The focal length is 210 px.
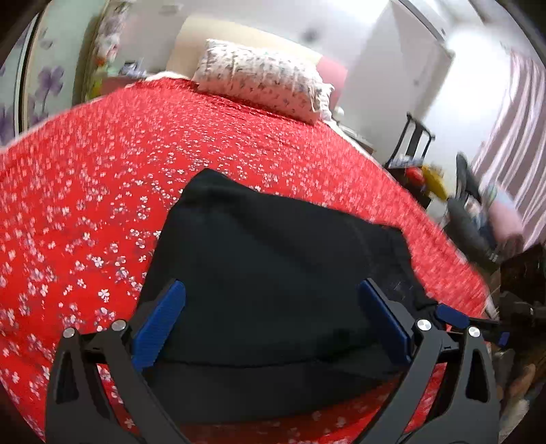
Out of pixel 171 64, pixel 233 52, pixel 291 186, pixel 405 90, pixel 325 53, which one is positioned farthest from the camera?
pixel 405 90

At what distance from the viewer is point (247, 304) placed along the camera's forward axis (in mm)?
134

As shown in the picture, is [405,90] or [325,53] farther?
[405,90]

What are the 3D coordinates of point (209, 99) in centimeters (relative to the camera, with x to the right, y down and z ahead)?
(-30.0, -59.8, 83.9)

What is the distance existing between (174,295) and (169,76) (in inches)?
61.70

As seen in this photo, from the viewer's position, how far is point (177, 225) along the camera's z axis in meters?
0.165

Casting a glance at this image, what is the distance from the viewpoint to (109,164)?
247 mm

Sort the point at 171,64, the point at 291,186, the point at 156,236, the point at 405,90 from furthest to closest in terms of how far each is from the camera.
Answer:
1. the point at 405,90
2. the point at 171,64
3. the point at 291,186
4. the point at 156,236

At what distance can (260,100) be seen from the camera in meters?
0.971

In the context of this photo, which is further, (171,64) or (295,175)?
(171,64)

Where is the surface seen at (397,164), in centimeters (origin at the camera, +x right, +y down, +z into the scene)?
(107.3, -52.5, 152.5)

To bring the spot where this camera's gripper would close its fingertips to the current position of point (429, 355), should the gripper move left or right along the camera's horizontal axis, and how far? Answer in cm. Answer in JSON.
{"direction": "right", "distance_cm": 5.2}

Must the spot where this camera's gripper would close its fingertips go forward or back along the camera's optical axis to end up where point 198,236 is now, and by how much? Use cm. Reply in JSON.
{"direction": "forward", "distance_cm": 3.1}

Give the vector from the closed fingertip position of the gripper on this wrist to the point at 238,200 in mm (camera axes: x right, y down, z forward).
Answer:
(-34, -59, 74)

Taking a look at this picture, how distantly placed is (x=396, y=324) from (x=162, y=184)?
0.297 meters

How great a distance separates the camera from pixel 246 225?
0.187 metres

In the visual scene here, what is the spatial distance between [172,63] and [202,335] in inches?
73.78

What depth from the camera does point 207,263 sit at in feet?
0.482

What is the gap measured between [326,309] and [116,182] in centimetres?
29.3

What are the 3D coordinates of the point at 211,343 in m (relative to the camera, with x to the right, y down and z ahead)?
(-0.037, 0.071, 0.108)

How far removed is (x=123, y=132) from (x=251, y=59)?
89.4 centimetres

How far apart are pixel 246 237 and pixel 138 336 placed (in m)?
0.125

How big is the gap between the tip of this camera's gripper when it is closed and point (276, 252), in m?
0.045

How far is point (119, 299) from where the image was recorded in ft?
0.390

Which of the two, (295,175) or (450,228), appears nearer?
(295,175)

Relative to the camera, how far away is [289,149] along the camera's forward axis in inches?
23.72

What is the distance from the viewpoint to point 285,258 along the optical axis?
0.565ft
